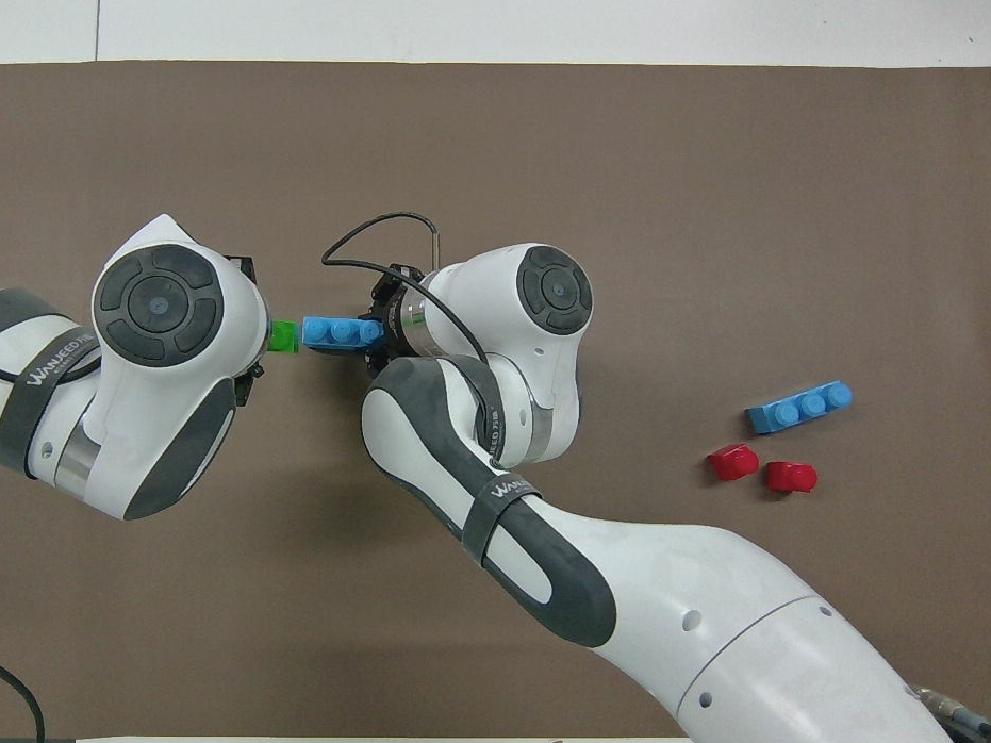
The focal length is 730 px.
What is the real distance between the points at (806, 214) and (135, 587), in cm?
90.5
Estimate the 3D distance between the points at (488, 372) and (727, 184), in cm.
51.8
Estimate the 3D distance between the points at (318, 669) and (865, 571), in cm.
63.5
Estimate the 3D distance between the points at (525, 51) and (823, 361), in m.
0.517
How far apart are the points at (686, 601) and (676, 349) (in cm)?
50.7
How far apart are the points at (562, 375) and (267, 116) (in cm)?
54.2
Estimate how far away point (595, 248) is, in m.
0.878
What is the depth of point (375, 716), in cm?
81.4
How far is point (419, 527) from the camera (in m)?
0.836
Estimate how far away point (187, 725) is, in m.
0.814
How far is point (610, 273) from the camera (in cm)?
87.5
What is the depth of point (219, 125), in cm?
89.1
